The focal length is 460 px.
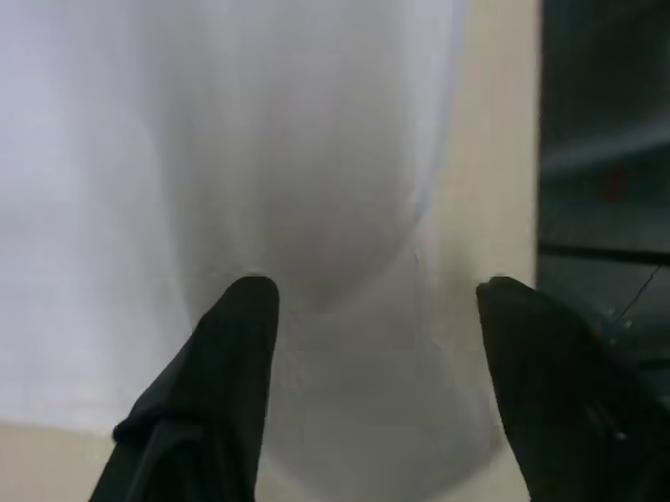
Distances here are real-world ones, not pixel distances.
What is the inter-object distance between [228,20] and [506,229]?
0.258 feet

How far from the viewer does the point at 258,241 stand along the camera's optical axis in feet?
0.329

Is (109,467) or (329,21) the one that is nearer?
(109,467)

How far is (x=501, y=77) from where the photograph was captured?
4.18 inches

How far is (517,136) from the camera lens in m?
0.111

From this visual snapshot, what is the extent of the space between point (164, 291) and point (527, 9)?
0.107 metres

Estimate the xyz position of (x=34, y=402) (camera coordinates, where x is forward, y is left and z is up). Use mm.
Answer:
(109, 72, -37)

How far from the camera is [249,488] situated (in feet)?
0.236

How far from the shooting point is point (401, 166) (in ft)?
0.343

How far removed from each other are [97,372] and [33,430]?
0.023 meters

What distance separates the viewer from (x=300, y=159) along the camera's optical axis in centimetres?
10.0

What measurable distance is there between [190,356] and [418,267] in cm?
5.6

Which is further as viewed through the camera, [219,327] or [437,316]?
[437,316]

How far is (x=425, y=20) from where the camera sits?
101mm

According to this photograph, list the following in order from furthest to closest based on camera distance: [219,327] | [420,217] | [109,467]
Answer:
[420,217] → [219,327] → [109,467]

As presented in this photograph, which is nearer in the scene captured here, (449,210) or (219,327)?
(219,327)

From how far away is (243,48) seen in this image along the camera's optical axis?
99 millimetres

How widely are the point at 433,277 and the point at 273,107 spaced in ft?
0.171

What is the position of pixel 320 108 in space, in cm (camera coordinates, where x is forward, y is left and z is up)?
(10.1, 0.3, 3.1)

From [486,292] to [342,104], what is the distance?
0.053 meters

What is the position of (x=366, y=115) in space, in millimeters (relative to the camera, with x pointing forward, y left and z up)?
(102, -7, 30)

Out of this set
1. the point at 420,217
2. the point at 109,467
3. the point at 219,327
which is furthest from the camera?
the point at 420,217

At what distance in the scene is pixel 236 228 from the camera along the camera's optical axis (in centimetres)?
10.0
